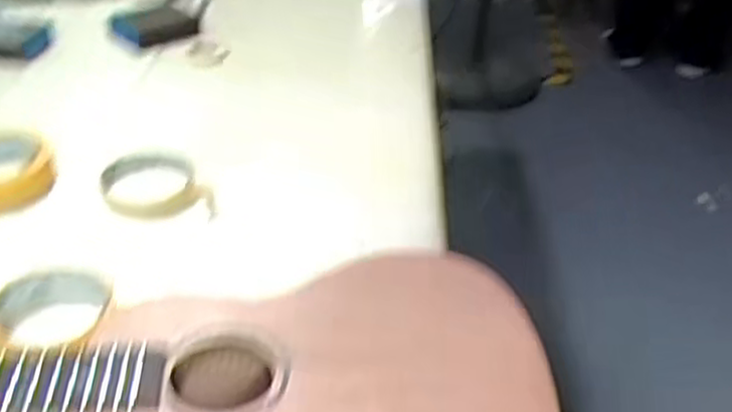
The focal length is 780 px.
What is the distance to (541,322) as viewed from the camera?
80.10 inches

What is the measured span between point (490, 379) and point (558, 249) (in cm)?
164.1

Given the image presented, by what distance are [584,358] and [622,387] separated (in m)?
0.129

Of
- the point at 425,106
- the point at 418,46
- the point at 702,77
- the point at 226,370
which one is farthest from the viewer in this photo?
the point at 702,77

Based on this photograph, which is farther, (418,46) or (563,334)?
(563,334)

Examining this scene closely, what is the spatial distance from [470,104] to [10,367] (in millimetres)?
1938

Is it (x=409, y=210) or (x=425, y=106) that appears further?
(x=425, y=106)

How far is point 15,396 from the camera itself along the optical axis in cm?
43.2

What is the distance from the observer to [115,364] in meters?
0.449

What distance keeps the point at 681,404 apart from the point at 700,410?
0.048 m

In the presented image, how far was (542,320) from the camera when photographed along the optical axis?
2.029 metres

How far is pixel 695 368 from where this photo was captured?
2.011 m

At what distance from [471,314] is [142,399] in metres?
0.202

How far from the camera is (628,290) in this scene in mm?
1991

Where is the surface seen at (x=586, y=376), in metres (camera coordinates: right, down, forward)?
(0.577, 0.445, 2.033)

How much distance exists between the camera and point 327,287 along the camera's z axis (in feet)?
1.655

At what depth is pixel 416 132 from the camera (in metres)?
0.800

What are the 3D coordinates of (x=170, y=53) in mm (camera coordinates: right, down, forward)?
(-234, -182, 930)

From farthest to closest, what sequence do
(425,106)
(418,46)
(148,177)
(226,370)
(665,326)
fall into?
(665,326) → (418,46) → (425,106) → (148,177) → (226,370)

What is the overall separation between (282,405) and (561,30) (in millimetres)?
2395

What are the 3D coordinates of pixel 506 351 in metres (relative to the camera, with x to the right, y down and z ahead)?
(0.083, 0.086, 0.463)

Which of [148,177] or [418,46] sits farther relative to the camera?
[418,46]

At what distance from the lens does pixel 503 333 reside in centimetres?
47.6
